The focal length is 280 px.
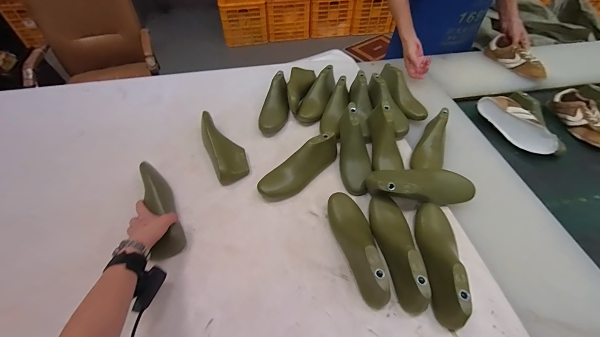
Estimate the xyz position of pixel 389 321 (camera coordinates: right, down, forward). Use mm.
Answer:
(161, 274, 496)

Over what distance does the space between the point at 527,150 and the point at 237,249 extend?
0.84 m

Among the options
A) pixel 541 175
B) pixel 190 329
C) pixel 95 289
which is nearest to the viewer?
pixel 95 289

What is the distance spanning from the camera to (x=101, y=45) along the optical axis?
171.6 centimetres

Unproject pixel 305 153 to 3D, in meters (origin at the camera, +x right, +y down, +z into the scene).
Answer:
(0.014, -0.037, 0.673)

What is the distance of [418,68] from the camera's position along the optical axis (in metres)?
0.92

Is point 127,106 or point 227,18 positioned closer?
point 127,106

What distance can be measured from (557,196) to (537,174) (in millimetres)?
78

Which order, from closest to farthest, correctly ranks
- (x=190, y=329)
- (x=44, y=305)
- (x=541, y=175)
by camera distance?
(x=190, y=329)
(x=44, y=305)
(x=541, y=175)

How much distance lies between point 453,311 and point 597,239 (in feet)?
1.59

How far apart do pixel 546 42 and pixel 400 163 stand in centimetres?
112.9

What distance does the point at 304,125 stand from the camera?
0.83 metres

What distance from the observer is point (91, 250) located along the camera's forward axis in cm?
60.2

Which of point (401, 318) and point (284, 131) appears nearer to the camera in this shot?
point (401, 318)

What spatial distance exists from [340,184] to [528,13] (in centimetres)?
158.8

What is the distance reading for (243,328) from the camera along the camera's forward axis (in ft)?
1.61

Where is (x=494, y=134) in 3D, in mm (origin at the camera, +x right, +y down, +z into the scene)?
(610, -108, 870)

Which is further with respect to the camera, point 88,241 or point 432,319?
point 88,241

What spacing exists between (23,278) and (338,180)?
26.71 inches

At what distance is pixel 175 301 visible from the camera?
518 millimetres

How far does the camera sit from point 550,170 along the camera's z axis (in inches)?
30.58

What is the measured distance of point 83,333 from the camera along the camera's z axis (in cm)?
32.4

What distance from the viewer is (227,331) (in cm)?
48.8
